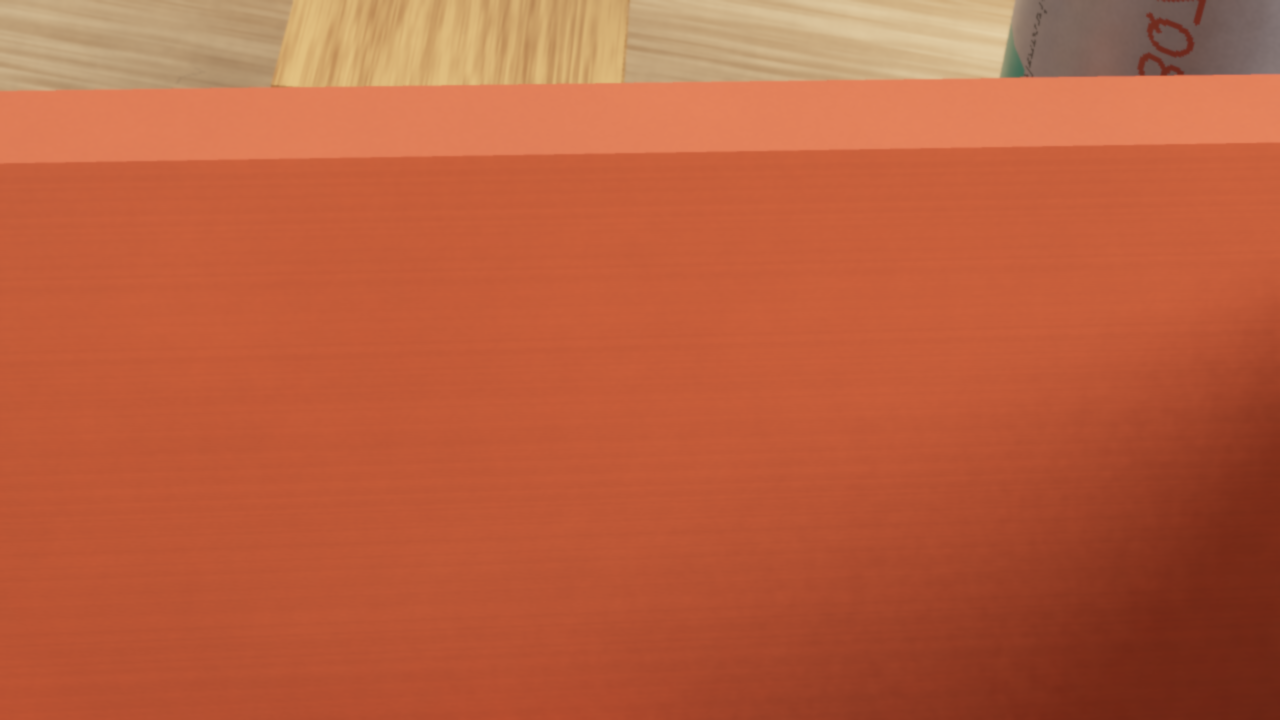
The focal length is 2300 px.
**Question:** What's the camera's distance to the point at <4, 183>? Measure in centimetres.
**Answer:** approx. 25.6 centimetres

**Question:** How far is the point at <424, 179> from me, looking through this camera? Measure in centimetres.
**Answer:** approx. 26.1 centimetres

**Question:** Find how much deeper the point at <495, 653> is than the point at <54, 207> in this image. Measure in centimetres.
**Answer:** approx. 6.2 centimetres

